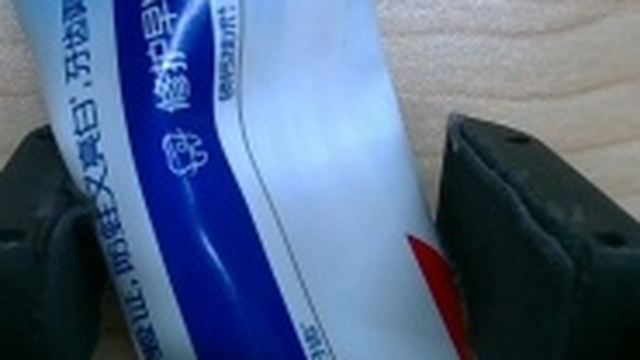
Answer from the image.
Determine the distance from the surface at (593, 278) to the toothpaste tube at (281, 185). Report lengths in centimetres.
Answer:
3.1 centimetres
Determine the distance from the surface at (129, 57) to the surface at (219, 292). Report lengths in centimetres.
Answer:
2.8 centimetres
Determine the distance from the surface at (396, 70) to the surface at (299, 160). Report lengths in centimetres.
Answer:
4.0 centimetres
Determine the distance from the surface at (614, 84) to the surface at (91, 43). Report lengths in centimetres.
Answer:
8.2 centimetres
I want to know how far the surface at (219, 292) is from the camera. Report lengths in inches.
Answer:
3.0 inches
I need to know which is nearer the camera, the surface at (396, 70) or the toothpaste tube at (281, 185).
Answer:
the toothpaste tube at (281, 185)
